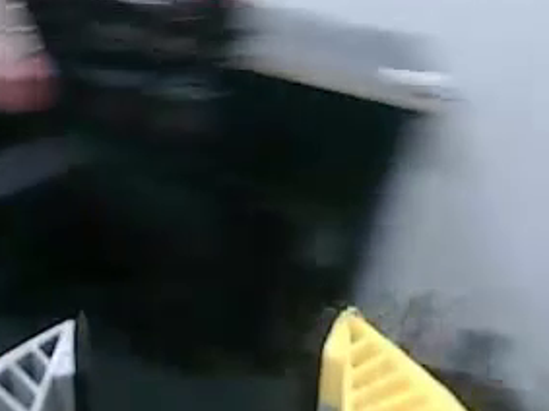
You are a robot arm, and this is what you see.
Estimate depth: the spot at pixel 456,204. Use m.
1.86 metres

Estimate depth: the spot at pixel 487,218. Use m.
1.85 metres

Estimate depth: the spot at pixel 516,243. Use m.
1.86 metres

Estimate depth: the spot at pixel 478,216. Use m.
1.85 metres

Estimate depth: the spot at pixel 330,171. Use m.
1.61 metres

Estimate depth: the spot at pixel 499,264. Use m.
1.85 metres

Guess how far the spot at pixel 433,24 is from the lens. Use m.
2.02 metres

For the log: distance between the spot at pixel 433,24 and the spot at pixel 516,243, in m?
0.52 metres

